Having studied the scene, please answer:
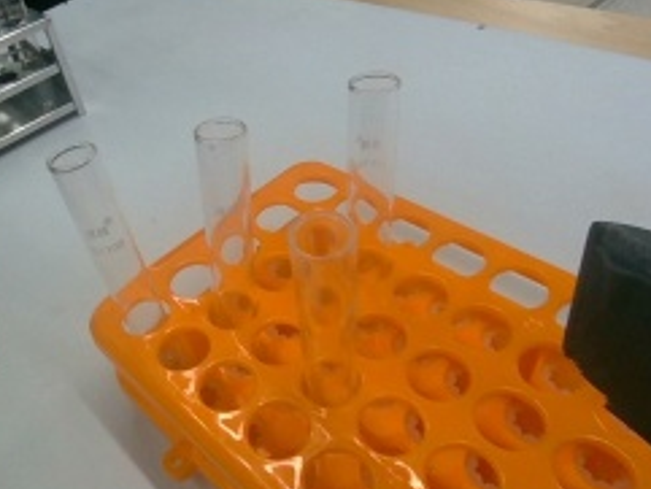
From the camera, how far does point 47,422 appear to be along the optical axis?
0.745ft

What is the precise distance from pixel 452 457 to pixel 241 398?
2.46 inches

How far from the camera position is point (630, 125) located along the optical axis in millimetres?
348

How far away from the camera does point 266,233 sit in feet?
0.754

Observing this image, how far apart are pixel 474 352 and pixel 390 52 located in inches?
11.88

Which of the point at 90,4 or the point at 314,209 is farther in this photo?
the point at 90,4

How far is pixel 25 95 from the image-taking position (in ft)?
1.251

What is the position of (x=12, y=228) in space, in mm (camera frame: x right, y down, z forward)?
(-182, -10, 319)

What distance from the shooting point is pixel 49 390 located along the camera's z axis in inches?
9.38

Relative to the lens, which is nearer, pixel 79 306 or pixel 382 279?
pixel 382 279

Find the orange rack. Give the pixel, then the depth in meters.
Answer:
[417,452], 0.162 meters

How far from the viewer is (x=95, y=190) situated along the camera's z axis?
0.533ft

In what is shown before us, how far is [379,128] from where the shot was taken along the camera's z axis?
181 millimetres

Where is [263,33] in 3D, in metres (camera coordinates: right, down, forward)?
(-0.052, -0.172, 0.478)

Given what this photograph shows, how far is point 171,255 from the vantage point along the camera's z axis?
0.223 meters

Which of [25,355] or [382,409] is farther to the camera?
[25,355]

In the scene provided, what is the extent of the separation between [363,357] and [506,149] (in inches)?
7.70

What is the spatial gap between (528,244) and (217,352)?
0.536 ft
